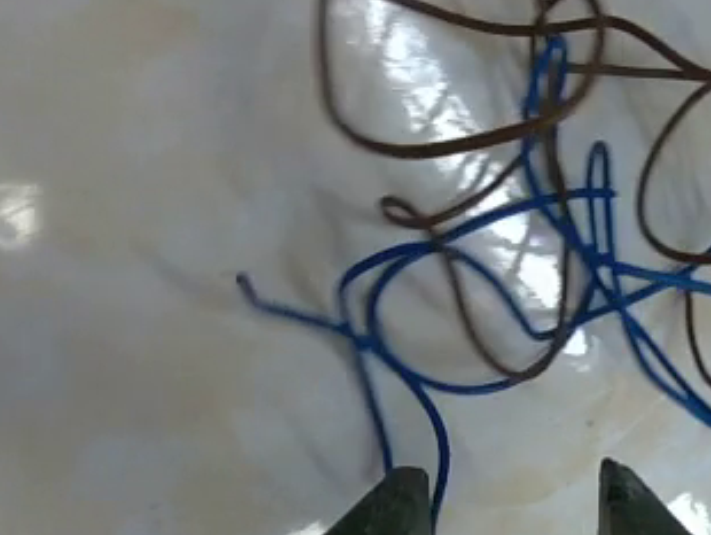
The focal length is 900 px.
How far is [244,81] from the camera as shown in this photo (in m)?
0.159

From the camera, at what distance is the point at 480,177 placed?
0.559 feet

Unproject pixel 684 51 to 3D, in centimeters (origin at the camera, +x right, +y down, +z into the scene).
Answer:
(6.6, -4.4, 17.8)

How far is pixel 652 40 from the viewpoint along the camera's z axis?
0.576ft

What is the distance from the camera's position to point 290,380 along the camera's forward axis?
0.166 metres

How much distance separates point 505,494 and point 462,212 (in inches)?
2.30

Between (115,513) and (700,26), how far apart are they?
145 millimetres

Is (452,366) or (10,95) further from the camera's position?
(452,366)

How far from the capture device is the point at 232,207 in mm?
161

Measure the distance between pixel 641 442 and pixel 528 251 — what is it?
0.166 feet

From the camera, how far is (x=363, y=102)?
0.164 m

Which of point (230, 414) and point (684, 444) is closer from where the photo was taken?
point (230, 414)

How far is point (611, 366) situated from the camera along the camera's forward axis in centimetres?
18.2

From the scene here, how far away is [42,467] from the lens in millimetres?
158

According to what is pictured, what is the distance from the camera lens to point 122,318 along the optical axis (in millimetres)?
158

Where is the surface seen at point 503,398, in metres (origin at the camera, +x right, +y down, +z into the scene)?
(0.030, 0.026, 0.177)

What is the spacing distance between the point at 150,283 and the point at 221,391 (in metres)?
0.022

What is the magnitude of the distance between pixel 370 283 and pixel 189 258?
0.105 feet

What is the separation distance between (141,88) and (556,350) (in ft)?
0.294

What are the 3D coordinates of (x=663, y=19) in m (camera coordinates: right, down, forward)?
(0.061, -0.049, 0.176)

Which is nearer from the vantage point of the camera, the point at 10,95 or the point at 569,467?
the point at 10,95
